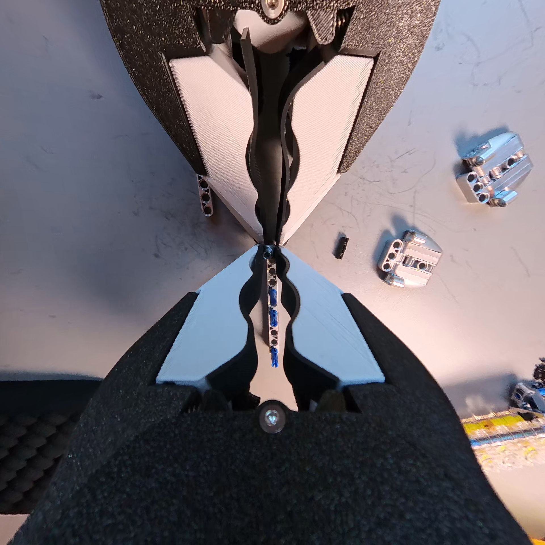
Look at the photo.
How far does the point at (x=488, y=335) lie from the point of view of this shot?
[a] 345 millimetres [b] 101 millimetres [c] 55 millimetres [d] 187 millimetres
d
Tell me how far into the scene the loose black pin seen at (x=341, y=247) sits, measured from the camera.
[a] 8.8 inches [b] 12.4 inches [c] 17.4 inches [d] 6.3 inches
d
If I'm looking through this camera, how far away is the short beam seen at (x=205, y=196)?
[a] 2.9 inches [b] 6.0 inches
b
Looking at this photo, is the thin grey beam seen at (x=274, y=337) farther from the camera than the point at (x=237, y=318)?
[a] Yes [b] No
a
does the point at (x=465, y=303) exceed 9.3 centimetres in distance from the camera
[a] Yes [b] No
a
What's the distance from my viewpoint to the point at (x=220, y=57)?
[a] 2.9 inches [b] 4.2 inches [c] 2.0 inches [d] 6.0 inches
a
